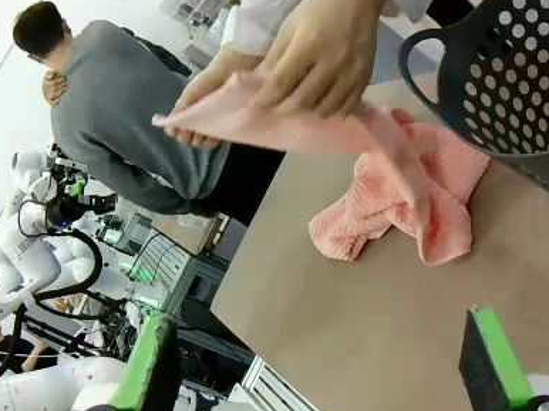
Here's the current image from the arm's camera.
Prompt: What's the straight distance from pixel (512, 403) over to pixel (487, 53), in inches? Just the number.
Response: 17.3

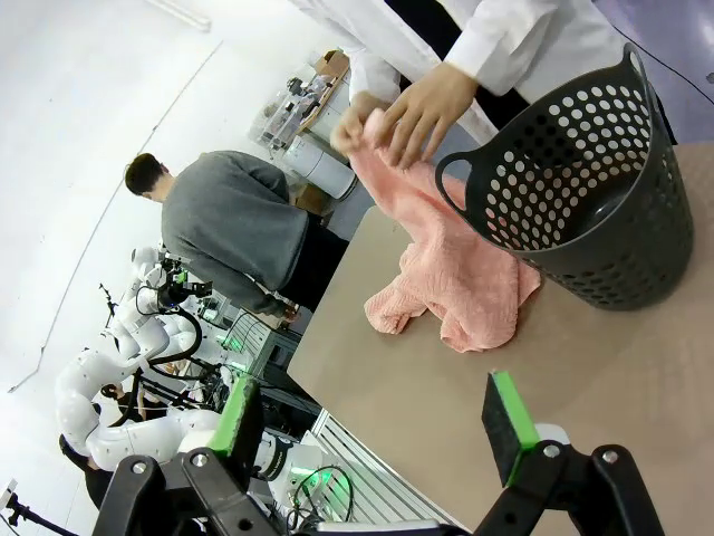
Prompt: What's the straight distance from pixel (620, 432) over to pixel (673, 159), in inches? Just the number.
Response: 11.4

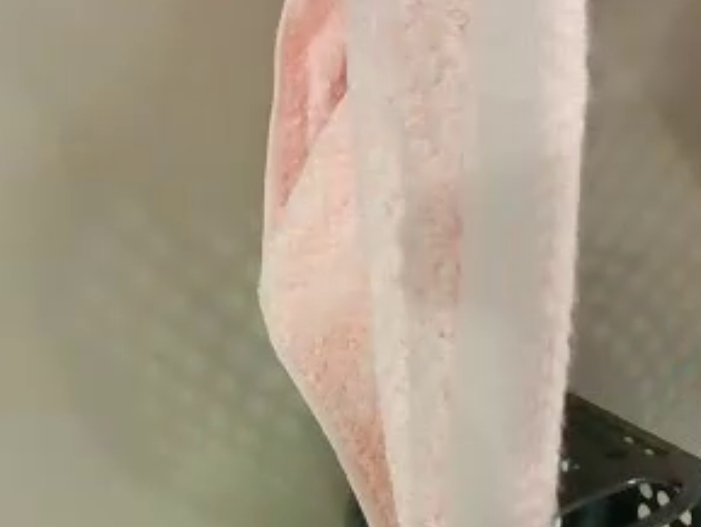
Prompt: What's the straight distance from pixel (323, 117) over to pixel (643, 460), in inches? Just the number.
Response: 8.9

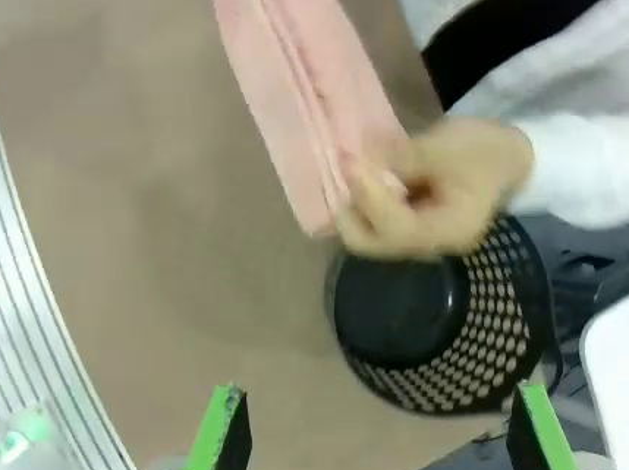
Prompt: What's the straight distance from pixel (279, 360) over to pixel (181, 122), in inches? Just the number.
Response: 13.5

